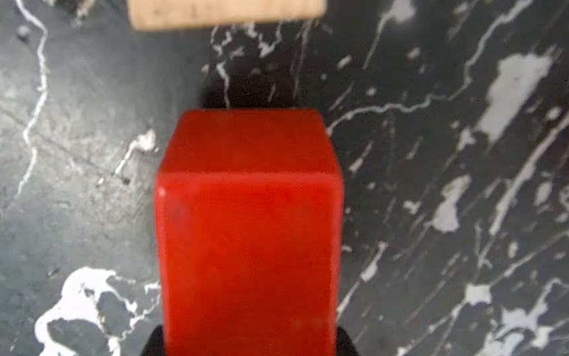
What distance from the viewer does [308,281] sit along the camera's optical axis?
0.253 ft

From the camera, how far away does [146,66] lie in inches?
3.74

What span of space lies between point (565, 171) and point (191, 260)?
92 millimetres

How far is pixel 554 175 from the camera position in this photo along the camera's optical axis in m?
0.11

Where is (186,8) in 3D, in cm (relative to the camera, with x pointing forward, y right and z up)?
(6.5, -1.5, 2.4)

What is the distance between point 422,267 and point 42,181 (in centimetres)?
9.5

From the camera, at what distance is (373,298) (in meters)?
0.12

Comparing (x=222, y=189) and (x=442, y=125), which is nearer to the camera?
(x=222, y=189)

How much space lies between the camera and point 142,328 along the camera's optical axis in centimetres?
12.4

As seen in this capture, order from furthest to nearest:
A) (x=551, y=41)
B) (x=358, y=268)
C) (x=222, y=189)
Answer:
(x=358, y=268) → (x=551, y=41) → (x=222, y=189)

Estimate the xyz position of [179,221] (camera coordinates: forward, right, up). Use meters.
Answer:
(0.072, -0.017, -0.006)

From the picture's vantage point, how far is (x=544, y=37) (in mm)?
99

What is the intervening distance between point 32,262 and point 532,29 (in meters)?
0.13

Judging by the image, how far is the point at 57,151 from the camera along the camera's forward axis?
0.10 metres

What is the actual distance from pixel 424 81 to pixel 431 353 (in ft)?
0.23

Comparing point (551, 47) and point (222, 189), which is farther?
point (551, 47)

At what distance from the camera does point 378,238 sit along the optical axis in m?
0.12

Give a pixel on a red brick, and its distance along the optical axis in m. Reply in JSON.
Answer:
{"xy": [249, 231], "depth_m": 0.073}
